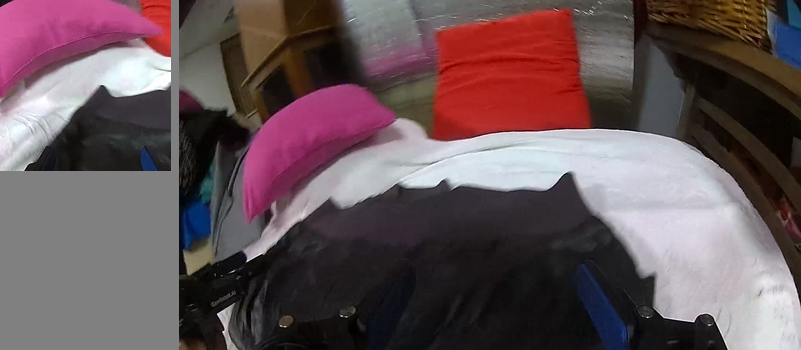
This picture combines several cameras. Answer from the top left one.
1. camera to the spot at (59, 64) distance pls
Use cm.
33.1 centimetres
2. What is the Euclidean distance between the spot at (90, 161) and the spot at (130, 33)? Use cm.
24.6 centimetres
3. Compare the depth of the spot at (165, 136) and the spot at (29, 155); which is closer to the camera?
the spot at (165, 136)
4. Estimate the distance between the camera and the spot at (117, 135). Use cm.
19.3 centimetres
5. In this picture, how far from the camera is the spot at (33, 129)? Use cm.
26.4 centimetres
